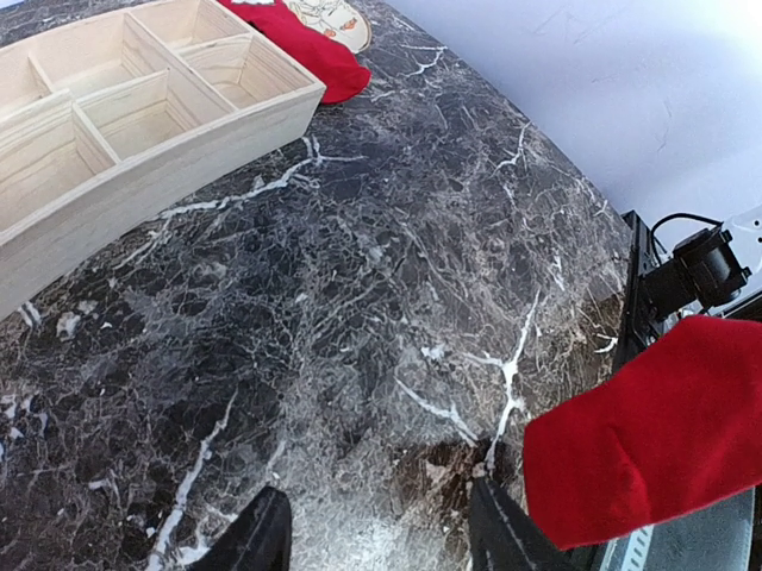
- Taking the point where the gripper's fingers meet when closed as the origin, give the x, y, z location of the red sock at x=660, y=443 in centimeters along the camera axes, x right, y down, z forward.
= 11.7, 1.2, 4.0
